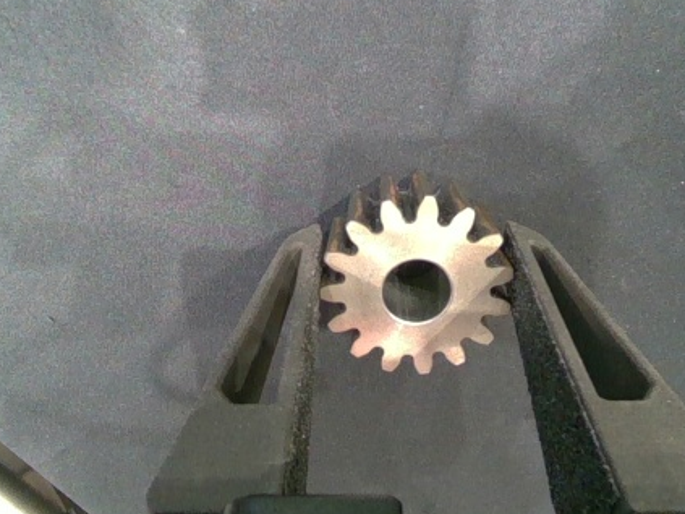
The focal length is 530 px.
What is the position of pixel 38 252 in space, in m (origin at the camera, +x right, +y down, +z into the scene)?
(-0.079, -0.001, 0.140)

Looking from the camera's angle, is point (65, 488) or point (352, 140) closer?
point (352, 140)

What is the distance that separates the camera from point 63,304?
145mm

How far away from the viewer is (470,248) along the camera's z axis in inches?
4.30

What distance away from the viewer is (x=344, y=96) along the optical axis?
12.1 cm

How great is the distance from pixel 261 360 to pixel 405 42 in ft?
0.25

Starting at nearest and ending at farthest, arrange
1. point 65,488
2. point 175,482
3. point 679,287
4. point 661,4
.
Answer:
1. point 175,482
2. point 661,4
3. point 679,287
4. point 65,488

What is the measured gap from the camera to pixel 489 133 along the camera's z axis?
12.2cm

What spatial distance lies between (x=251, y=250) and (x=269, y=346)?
0.161ft

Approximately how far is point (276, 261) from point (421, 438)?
8.1cm

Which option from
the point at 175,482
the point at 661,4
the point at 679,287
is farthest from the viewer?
the point at 679,287

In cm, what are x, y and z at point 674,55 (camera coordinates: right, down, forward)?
(7.3, -4.4, 11.3)

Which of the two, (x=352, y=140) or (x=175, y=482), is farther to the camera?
(x=352, y=140)

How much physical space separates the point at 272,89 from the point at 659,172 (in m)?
0.09

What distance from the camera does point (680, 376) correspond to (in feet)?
0.47

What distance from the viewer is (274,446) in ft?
0.22

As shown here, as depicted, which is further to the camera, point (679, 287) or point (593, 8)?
point (679, 287)

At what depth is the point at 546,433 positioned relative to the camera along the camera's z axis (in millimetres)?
88

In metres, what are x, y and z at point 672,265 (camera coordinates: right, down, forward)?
(0.085, 0.002, 0.131)

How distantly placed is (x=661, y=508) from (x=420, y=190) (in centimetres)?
7.1

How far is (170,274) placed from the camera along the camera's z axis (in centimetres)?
14.0

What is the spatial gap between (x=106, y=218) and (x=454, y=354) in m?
0.09

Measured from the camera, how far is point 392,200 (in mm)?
111
